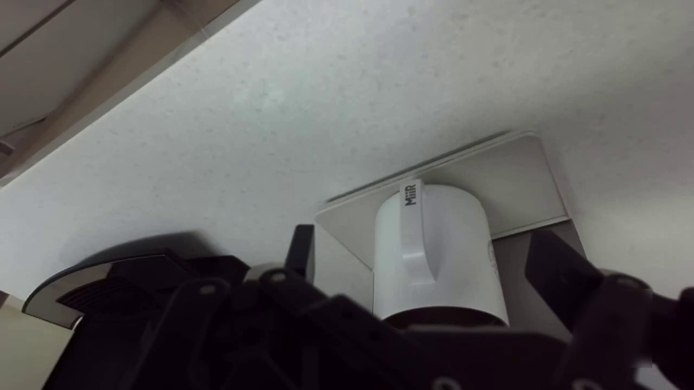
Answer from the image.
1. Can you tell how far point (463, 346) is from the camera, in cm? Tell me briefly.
The distance between the lens and point (463, 346) is 9.1 centimeters.
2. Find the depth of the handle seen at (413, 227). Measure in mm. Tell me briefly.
From the viewpoint of this photo, the handle seen at (413, 227) is 227 millimeters away.
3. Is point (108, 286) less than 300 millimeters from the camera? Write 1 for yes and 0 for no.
0
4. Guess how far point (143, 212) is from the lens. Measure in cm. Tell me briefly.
In camera coordinates, point (143, 212) has a depth of 37.8 centimeters.
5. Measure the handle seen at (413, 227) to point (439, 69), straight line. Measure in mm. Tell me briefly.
The segment joining the handle seen at (413, 227) and point (439, 69) has a length of 100 millimeters.
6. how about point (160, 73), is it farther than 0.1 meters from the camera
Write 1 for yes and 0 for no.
1
